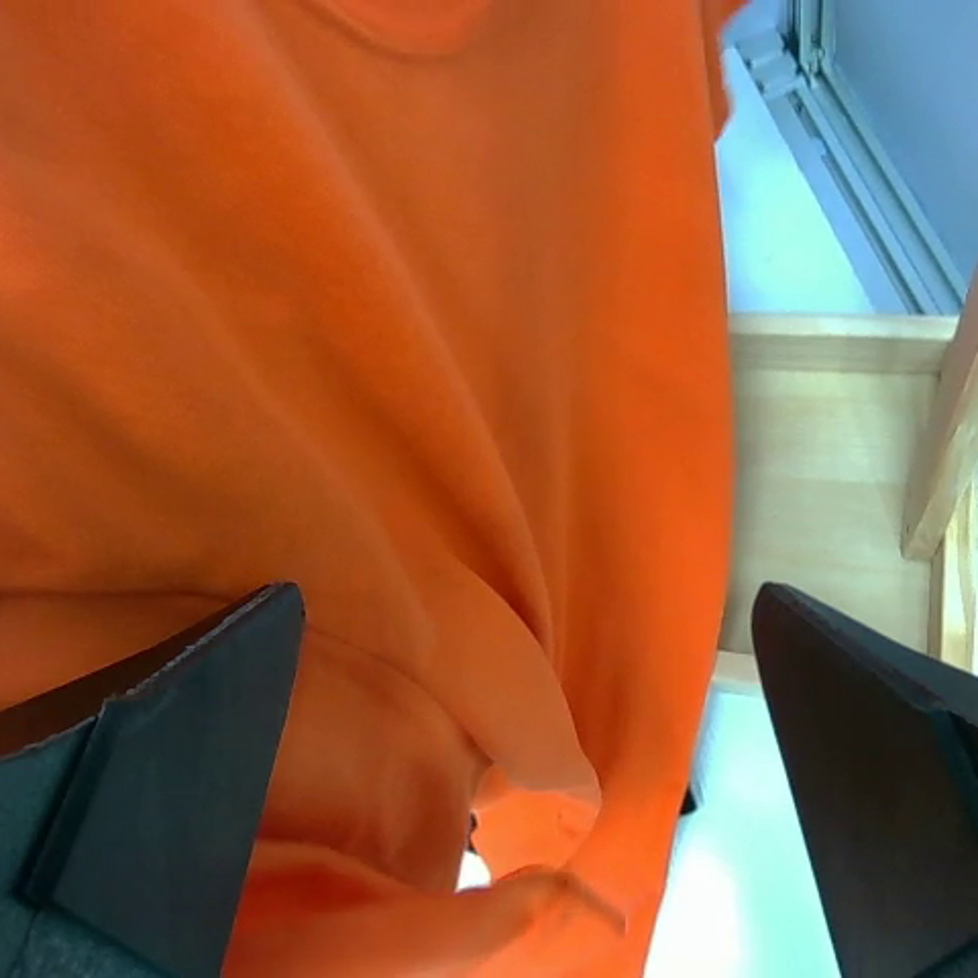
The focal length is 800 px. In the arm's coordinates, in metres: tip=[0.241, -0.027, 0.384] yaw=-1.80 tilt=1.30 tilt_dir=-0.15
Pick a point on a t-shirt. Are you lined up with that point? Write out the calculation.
T-shirt: at (229, 255)
Spot straight below the gripper: (711, 772)
Gap right in the picture ≈ -0.038 m
Gap up in the picture ≈ 0.052 m
Picture right, in the arm's axes = (cos(yaw), sin(yaw)) = (cos(-1.80), sin(-1.80)) = (-0.227, -0.974)
Picture up, in the arm's axes = (-sin(yaw), cos(yaw)) = (0.974, -0.227)
Move = gap right × picture right + gap up × picture up = -0.038 × (-0.227, -0.974) + 0.052 × (0.974, -0.227) = (0.059, 0.025) m
Goal = tip + move = (0.241, -0.027) + (0.059, 0.025) = (0.300, -0.002) m
Distance to move = √(0.059² + 0.025²) = 0.064 m
Lined up (within 0.02 m)? 0.064 ≥ 0.02, so no
